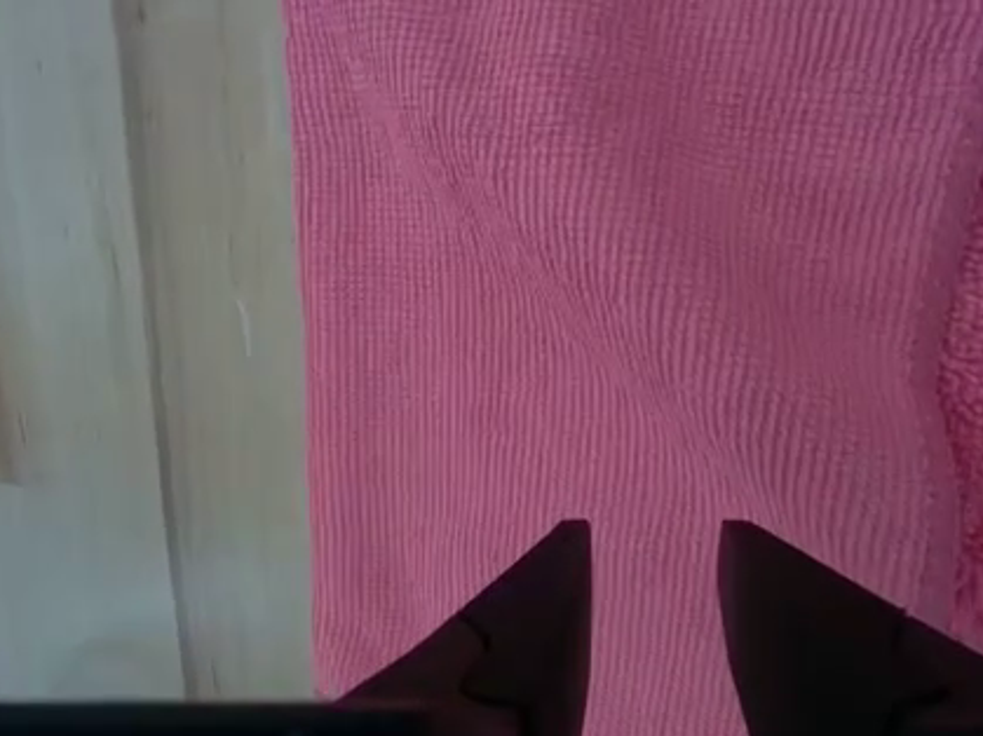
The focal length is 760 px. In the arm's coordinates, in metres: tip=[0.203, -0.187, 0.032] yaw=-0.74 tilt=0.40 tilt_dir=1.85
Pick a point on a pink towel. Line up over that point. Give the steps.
Pink towel: at (662, 230)
Spot straight below the gripper: (720, 501)
Error right in the picture ≈ -0.011 m
Error up in the picture ≈ 0.051 m
Picture right, in the arm's axes = (cos(yaw), sin(yaw)) = (cos(-0.74), sin(-0.74)) = (0.738, -0.674)
Picture up, in the arm's axes = (-sin(yaw), cos(yaw)) = (0.674, 0.738)
Move = error right × picture right + error up × picture up = -0.011 × (0.738, -0.674) + 0.051 × (0.674, 0.738) = (0.026, 0.045) m
New position = tip + move = (0.203, -0.187) + (0.026, 0.045) = (0.229, -0.142) m
Distance to move = √(0.026² + 0.045²) = 0.052 m
Lined up to begin with (within 0.02 m)? 0.052 ≥ 0.02, so no
